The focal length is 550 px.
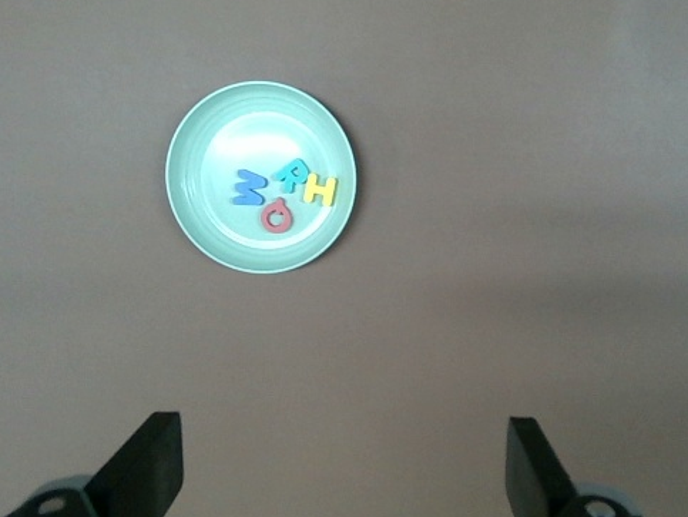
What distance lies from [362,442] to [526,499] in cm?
54.4

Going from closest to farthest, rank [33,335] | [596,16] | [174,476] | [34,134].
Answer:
[174,476], [596,16], [34,134], [33,335]

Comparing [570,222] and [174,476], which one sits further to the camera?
[570,222]

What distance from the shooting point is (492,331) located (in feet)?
2.011

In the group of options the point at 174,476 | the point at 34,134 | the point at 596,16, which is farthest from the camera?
the point at 34,134

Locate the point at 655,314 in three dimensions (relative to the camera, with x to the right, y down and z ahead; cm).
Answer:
(34.8, 6.2, 59.4)

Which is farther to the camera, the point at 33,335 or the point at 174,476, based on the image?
the point at 33,335

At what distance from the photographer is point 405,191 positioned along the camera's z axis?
59.3 centimetres

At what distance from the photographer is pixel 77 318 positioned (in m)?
0.652

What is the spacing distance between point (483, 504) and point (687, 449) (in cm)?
24.5

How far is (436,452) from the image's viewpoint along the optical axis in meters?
0.645

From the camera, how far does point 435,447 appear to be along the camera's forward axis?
644 mm

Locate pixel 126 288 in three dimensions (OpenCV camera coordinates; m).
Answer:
(-0.245, 0.033, 0.640)

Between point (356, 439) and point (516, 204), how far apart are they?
0.325 m

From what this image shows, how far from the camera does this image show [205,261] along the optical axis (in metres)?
0.626

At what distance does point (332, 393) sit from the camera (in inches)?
25.29

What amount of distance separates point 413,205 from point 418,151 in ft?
0.191

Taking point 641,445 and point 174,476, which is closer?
point 174,476

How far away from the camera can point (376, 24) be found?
1.849ft

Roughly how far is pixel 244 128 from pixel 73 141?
19.0 centimetres

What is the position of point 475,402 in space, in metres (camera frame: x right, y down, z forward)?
(0.150, 0.164, 0.630)

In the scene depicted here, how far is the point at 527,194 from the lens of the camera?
0.582 m

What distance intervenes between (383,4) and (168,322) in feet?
1.379
